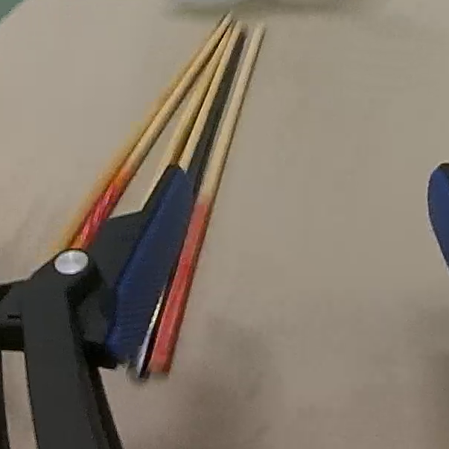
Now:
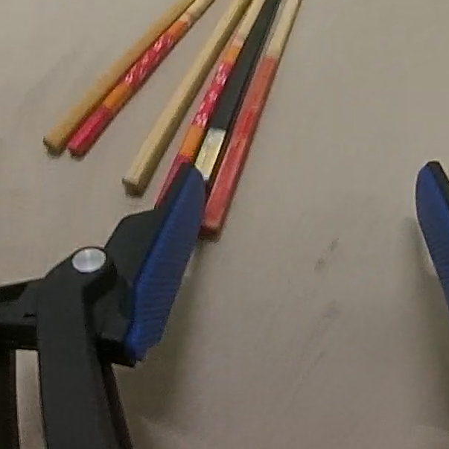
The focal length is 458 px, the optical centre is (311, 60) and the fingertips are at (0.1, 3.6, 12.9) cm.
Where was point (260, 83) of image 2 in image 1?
[195, 229]
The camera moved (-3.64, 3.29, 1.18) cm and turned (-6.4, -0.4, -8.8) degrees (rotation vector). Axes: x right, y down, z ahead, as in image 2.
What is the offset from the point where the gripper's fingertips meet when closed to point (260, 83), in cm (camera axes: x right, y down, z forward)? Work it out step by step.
Same point in image 1: (195, 229)
Lens distortion: too large to triangulate
Estimated depth ≈ 17.3 cm
Right of the camera = (x - centre x) × depth / focal length = (260 - 311) × 17.3 / 458 = -1.9 cm
Down from the camera = (y - centre y) × depth / focal length = (83 - 60) × 17.3 / 458 = 0.9 cm
Offset = (right, down, depth) - fingertips = (-1.9, 0.9, 17.3) - (0.1, 3.6, 12.9) = (-2.0, -2.7, 4.4) cm
Between the fingers? no
